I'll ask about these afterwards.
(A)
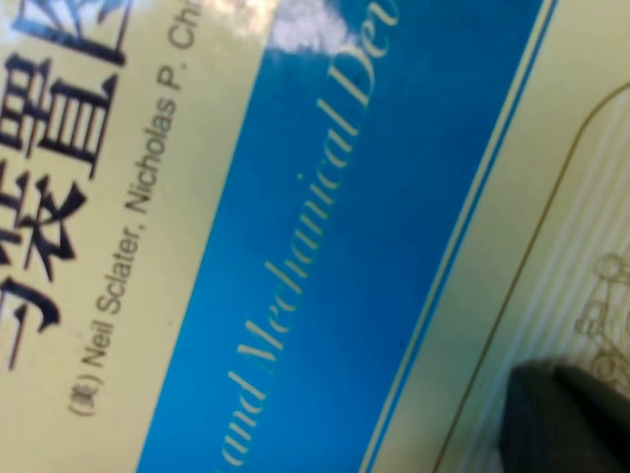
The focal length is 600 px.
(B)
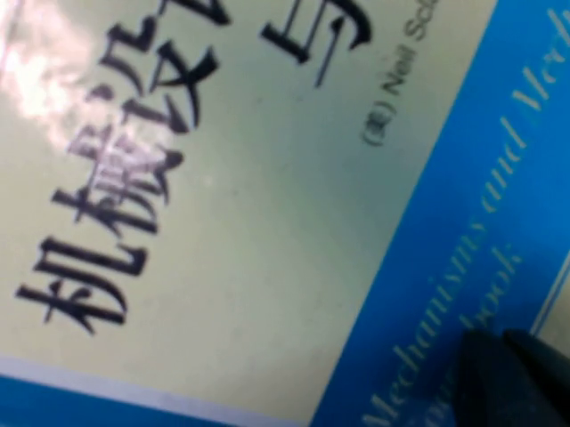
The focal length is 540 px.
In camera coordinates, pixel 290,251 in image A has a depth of 11cm.
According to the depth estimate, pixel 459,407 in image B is 12cm from the camera.
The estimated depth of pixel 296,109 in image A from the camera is 10cm.
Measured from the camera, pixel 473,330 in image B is 11cm away.
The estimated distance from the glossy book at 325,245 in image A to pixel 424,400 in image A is 4cm.
